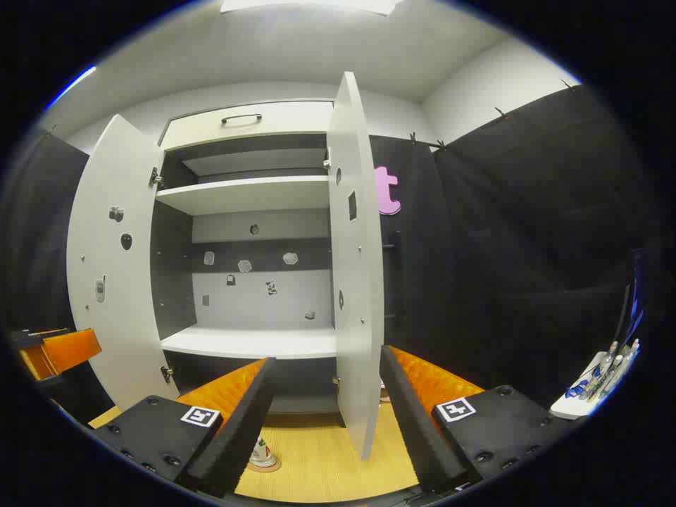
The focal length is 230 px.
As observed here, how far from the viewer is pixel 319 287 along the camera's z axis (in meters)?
0.805

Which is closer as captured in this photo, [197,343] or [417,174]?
[197,343]

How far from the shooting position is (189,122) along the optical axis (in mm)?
479

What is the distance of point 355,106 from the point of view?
10.45 inches

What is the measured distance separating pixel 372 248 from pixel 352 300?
0.122 metres

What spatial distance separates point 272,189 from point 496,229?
1020 mm

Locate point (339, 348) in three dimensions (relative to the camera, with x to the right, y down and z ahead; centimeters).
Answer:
(0.7, 23.1, 44.6)

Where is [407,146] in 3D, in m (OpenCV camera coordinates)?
(0.425, -0.729, 1.165)

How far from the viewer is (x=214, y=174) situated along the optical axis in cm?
73.3

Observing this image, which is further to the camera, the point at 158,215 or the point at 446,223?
the point at 446,223

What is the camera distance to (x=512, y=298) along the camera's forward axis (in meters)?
0.801

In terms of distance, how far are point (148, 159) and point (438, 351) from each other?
152.3 cm

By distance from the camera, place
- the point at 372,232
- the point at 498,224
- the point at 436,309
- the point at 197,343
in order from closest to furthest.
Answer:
the point at 372,232, the point at 197,343, the point at 498,224, the point at 436,309

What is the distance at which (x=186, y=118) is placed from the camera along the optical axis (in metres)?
0.480

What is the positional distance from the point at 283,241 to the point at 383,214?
1.772 ft

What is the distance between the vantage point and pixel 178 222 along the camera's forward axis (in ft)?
2.000

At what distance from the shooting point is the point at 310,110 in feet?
1.778

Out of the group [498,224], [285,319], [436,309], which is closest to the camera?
[285,319]

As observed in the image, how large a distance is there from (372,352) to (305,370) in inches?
21.83

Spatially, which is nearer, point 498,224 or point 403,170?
point 498,224

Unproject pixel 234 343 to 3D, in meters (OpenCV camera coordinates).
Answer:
(-0.273, 0.273, 0.513)

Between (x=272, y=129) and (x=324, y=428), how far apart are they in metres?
1.001

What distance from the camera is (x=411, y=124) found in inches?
69.90
